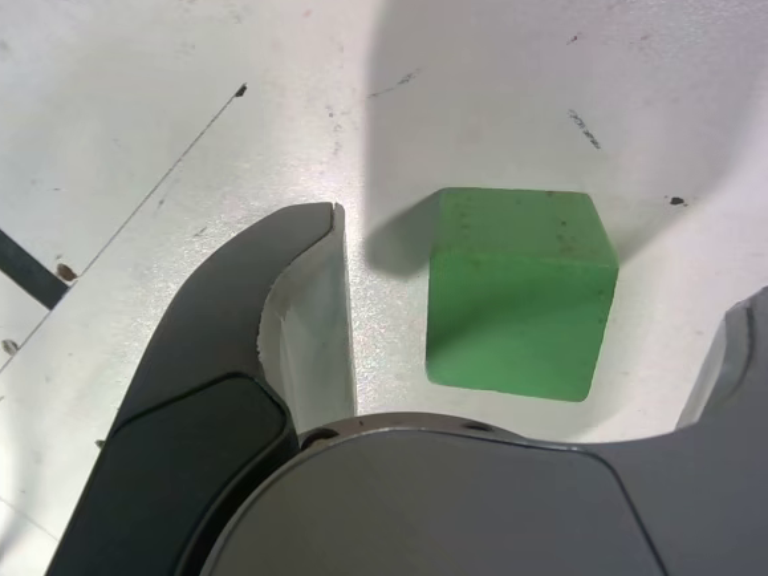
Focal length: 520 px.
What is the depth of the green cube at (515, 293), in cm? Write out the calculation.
Actual size ≈ 3.8 cm
Edge pixels: (428, 290), (614, 298)
Size in the image = √((614 − 428)² + (298 − 290)²) = 186 px
Distance = focal length × actual size ÷ size in the image = 520 × 3.8 ÷ 186 = 10.6 cm
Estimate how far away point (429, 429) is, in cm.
6.1
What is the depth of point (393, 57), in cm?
13.6
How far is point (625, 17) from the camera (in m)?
0.12
